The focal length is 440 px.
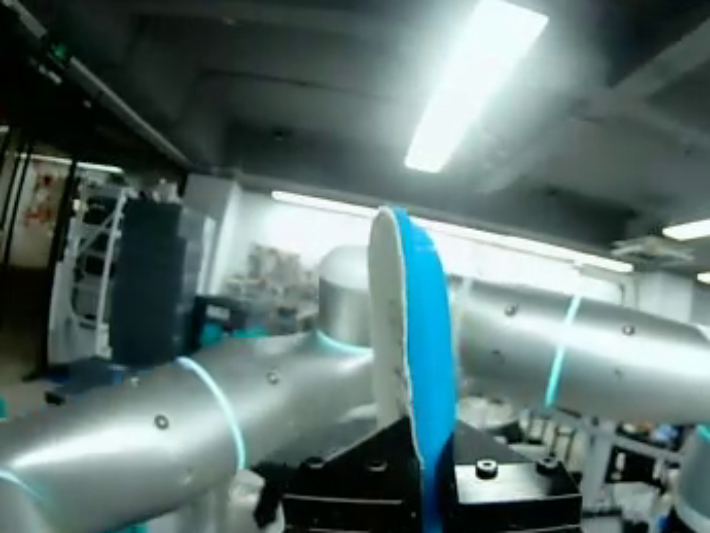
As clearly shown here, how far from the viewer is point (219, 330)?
196.1cm

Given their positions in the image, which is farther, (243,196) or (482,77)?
(243,196)

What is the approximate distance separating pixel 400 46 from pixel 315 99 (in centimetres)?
127.2

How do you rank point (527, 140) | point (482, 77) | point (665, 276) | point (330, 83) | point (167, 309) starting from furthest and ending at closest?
point (665, 276) > point (330, 83) > point (527, 140) > point (482, 77) > point (167, 309)

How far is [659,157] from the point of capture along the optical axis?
2830 mm

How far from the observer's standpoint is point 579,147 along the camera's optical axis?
318.7cm

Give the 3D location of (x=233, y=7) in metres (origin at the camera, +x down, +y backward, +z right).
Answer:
(-1.805, -2.612, -0.935)

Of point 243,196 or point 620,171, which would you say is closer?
point 620,171

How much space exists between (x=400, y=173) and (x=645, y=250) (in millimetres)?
3031

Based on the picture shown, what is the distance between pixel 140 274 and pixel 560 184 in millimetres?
3843

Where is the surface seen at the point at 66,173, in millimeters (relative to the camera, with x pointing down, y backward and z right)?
(-966, -3876, -3162)

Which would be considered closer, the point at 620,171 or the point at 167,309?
the point at 167,309

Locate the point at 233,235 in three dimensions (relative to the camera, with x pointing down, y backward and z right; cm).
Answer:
(-36.4, -508.4, -146.5)

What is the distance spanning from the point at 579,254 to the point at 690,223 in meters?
1.628

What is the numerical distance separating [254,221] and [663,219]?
462.2cm

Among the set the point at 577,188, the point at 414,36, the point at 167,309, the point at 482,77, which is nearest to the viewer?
the point at 167,309

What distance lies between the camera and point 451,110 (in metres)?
2.401

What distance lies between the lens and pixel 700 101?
2.154 m

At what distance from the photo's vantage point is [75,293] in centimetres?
383.8

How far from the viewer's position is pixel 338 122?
4.145m

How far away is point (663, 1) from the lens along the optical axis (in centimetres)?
150.9

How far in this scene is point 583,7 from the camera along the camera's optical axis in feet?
6.008

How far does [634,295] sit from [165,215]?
16.495ft
